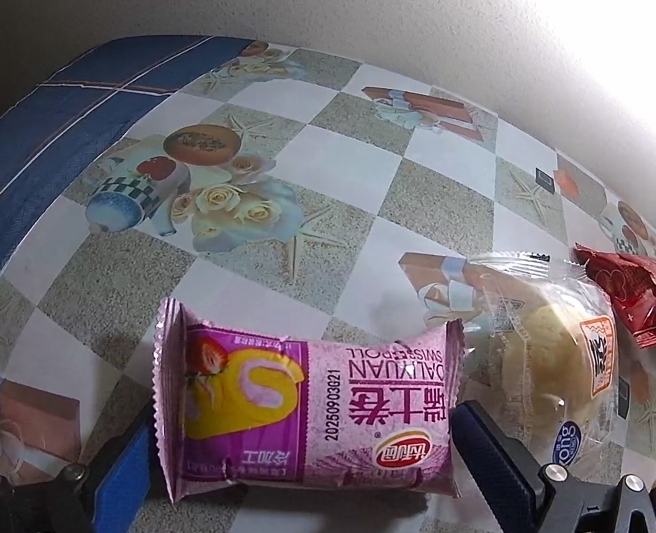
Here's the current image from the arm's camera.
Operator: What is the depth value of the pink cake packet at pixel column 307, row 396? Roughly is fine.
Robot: Seen from the camera, the pink cake packet at pixel column 307, row 396 lies at a depth of 84 mm.
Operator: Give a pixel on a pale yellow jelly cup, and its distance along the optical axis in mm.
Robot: This image doesn't seem to have a pale yellow jelly cup in it.
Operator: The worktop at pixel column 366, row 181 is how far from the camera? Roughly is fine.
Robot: In camera coordinates, the worktop at pixel column 366, row 181 has a depth of 185 mm.
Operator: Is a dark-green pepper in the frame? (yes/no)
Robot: No
